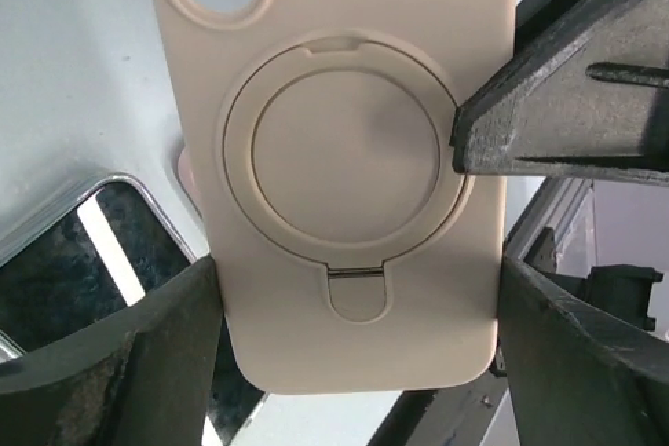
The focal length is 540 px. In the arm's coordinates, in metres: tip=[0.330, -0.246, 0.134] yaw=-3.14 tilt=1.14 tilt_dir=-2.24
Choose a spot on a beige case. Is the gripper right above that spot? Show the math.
Beige case: pixel (355, 249)
Where the gripper would land: (361, 270)
Gap right in the picture: about -0.015 m
Gap up in the picture: about 0.009 m
Picture right, in the arm's axes = (cos(yaw), sin(yaw)) = (cos(-3.14), sin(-3.14)) = (-1.000, -0.002)
Picture up, in the arm's axes = (-sin(yaw), cos(yaw)) = (0.002, -1.000)
Move = gap right * picture right + gap up * picture up = -0.015 * (-1.000, -0.002) + 0.009 * (0.002, -1.000) = (0.015, -0.009) m
Goal = tip + move = (0.330, -0.246) + (0.015, -0.009) = (0.345, -0.255) m
Distance to move = sqrt(0.015^2 + (-0.009)^2) = 0.017 m
Lined up (within 0.02 m)? 0.017 < 0.02, so yes
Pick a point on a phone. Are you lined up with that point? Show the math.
Phone: pixel (80, 264)
Where the gripper would land: (361, 270)
Gap right in the picture: about -0.022 m
Gap up in the picture: about -0.008 m
Picture right, in the arm's axes = (cos(yaw), sin(yaw)) = (cos(-3.14), sin(-3.14)) = (-1.000, -0.002)
Picture up, in the arm's axes = (-sin(yaw), cos(yaw)) = (0.002, -1.000)
Move = gap right * picture right + gap up * picture up = -0.022 * (-1.000, -0.002) + (-0.008) * (0.002, -1.000) = (0.022, 0.008) m
Goal = tip + move = (0.330, -0.246) + (0.022, 0.008) = (0.352, -0.238) m
Distance to move = sqrt(0.022^2 + 0.008^2) = 0.023 m
Lined up (within 0.02 m)? 0.023 >= 0.02, so no
